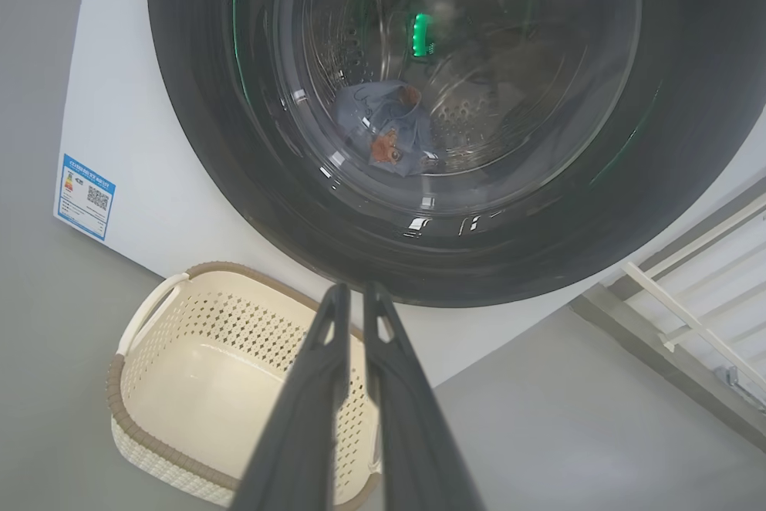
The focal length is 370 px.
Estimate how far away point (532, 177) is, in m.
0.36
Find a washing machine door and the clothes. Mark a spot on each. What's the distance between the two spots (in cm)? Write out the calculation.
Washing machine door: pixel (197, 149), depth: about 36.4 cm
Clothes: pixel (383, 130), depth: about 45.4 cm
Offset in the image plane: about 19.1 cm
Depth offset = 45.4 - 36.4 = 9.0 cm
Distance = sqrt(offset in the image plane^2 + depth offset^2) = sqrt(19.1^2 + 9.0^2) = 21.1 cm
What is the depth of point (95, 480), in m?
0.37
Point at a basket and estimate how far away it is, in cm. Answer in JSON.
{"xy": [152, 319], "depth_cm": 37.9}
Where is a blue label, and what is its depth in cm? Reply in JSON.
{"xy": [84, 197], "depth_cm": 46.7}
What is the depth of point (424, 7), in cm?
37.3
